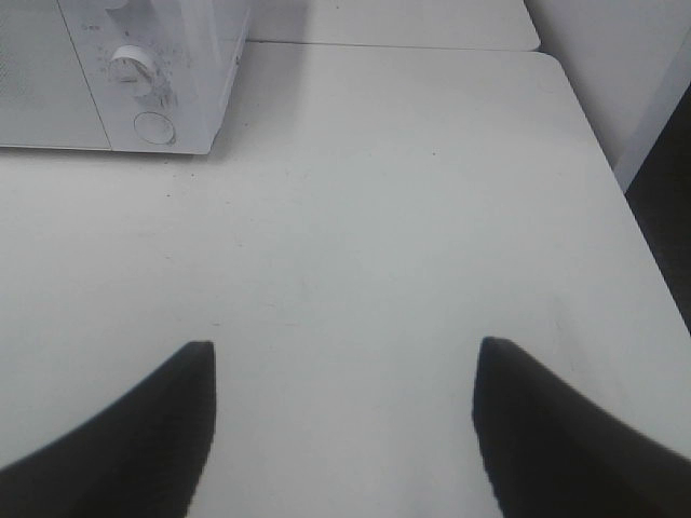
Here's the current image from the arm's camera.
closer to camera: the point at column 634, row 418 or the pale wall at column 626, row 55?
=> the point at column 634, row 418
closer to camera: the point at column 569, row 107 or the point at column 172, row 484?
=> the point at column 172, row 484
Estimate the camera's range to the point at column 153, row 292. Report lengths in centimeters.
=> 43.0cm
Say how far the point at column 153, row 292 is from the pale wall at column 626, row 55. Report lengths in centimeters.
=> 52.7cm
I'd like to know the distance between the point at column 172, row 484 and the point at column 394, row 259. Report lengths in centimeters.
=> 37.4cm
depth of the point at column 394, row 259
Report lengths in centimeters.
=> 45.8cm
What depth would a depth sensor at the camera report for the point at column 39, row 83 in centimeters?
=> 46.4cm
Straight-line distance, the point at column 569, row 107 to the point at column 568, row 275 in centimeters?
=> 25.3cm
